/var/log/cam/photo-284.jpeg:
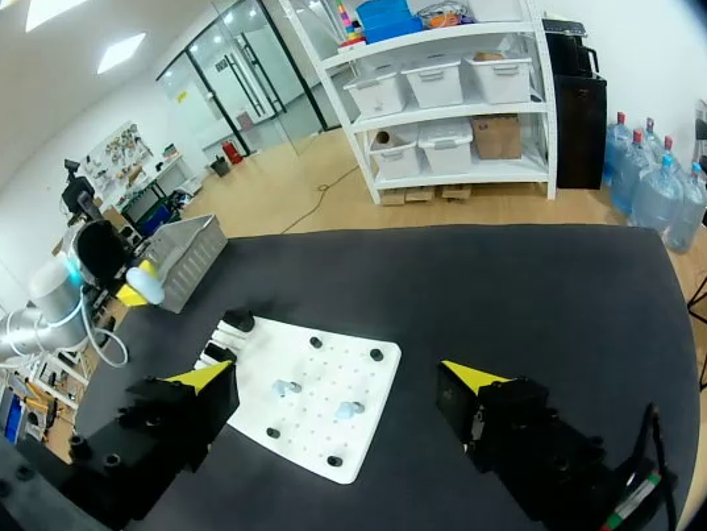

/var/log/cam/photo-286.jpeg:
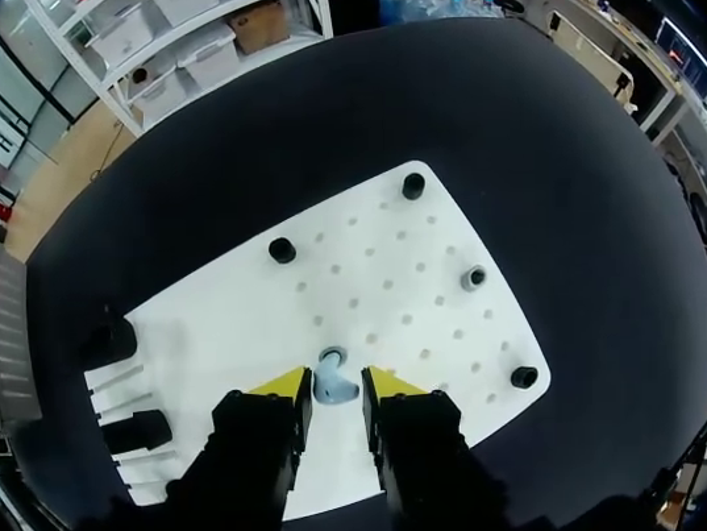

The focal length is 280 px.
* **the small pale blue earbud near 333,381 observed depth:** 0.09m
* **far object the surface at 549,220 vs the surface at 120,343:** the surface at 549,220
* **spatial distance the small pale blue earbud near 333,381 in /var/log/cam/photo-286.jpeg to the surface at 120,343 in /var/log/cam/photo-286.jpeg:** 0.13m
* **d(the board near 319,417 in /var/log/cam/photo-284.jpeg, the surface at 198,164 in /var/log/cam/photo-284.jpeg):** 5.25m
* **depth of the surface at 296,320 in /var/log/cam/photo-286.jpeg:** 0.14m
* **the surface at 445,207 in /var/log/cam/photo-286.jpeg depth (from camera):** 0.15m
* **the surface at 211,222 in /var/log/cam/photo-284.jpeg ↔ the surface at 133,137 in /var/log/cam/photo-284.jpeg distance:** 4.57m
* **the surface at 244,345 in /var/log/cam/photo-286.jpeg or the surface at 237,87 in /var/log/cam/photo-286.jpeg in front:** the surface at 244,345 in /var/log/cam/photo-286.jpeg
